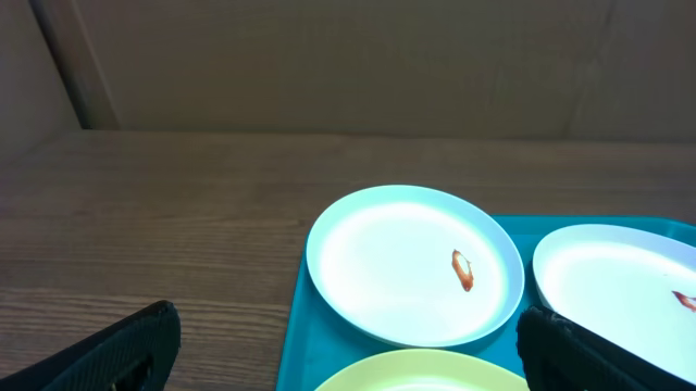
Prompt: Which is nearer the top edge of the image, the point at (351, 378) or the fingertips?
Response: the fingertips

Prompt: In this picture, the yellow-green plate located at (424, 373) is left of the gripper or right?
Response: right

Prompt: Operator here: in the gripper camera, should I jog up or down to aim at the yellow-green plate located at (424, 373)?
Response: down

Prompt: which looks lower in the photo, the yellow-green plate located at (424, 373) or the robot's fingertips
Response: the yellow-green plate located at (424, 373)

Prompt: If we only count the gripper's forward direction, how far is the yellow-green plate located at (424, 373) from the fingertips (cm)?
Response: 8.6cm

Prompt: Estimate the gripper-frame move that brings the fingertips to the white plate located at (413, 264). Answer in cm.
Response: right by 5.9cm, then down by 12.7cm, then forward by 19.4cm

